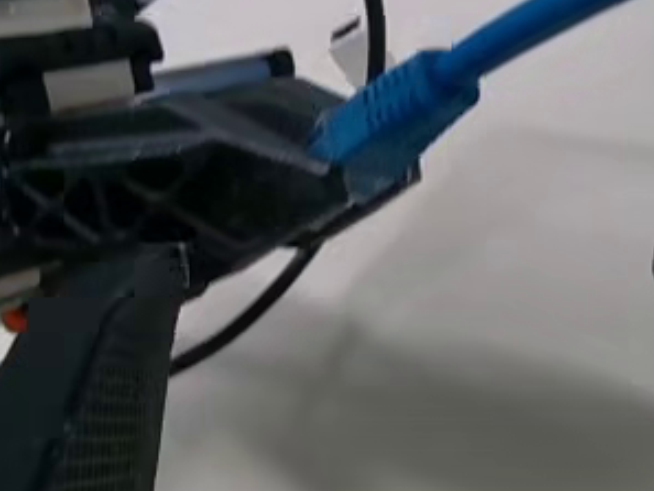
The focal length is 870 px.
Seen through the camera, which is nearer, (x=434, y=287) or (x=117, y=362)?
(x=117, y=362)

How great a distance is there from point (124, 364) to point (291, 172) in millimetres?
47

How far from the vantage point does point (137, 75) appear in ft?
0.58

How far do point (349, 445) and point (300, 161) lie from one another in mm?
149

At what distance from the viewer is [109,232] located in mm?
150

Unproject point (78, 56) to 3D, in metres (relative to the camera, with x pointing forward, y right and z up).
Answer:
(0.167, -0.048, 0.037)

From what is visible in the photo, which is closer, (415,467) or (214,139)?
(214,139)

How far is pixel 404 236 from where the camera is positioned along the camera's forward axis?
30.0cm

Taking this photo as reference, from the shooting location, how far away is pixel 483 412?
23.3cm

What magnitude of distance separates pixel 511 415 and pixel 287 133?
0.420 feet

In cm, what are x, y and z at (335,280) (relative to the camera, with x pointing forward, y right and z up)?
(30.4, 0.3, -1.2)

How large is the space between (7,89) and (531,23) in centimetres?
10.4

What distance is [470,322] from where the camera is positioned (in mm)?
258

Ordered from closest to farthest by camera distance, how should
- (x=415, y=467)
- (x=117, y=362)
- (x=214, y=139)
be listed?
(x=117, y=362) → (x=214, y=139) → (x=415, y=467)

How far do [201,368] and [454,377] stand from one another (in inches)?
4.00

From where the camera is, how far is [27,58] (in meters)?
0.16

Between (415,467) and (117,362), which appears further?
(415,467)

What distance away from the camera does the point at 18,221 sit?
157mm

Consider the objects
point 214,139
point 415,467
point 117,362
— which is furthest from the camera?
point 415,467

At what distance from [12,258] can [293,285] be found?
16.1 centimetres

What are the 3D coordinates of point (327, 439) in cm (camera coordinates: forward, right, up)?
(25.8, 0.0, -5.6)

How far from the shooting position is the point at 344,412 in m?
0.26

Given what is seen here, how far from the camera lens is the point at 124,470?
7.8cm
